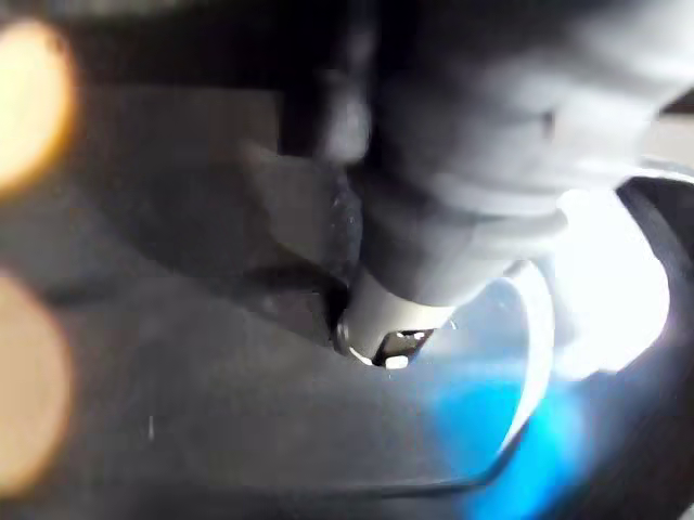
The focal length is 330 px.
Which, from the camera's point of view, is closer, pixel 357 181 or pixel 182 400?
pixel 357 181

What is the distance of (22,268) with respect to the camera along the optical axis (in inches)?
4.06

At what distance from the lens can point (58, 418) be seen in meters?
0.10

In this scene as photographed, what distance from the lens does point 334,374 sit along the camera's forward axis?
0.12 metres

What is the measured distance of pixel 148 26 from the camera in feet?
0.37

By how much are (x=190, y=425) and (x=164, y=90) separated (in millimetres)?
115

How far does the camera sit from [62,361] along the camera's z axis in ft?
0.34

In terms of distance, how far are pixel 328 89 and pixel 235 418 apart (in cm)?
10.6

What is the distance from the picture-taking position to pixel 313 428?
135 mm

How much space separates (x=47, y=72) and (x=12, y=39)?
0.122 ft

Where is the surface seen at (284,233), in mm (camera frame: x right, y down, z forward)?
(-27, -14, 123)

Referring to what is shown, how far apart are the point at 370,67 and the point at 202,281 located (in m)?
0.09

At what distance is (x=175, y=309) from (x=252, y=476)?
0.06 m

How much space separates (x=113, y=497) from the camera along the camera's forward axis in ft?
0.34

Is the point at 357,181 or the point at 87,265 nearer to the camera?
the point at 357,181

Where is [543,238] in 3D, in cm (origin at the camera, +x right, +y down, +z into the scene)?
(4.2, -0.7, 7.4)

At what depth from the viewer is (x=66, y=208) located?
107mm

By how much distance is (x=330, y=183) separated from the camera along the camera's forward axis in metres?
0.12

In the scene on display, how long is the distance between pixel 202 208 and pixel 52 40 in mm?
96

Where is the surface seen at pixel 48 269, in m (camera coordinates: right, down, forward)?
(-0.098, 0.000, 0.105)
